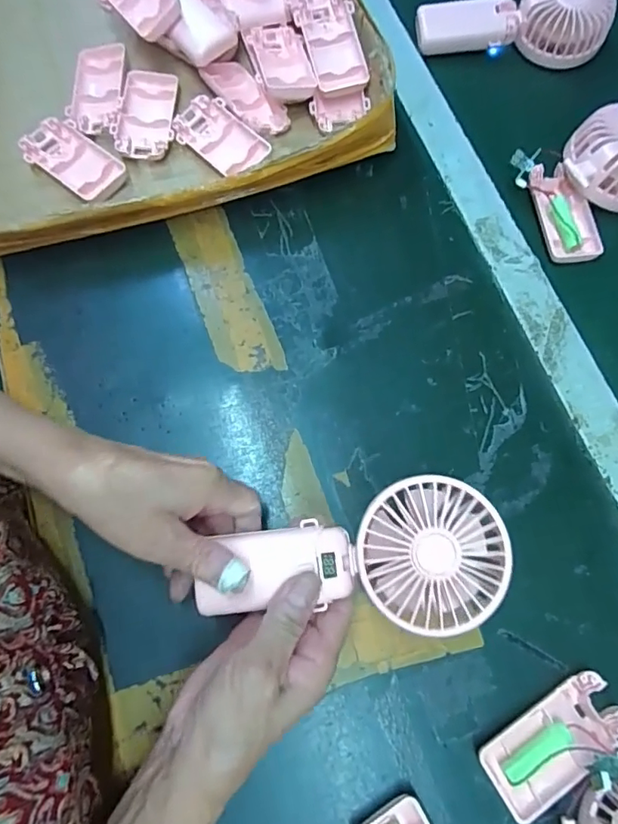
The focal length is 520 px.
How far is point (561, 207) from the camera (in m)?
0.438
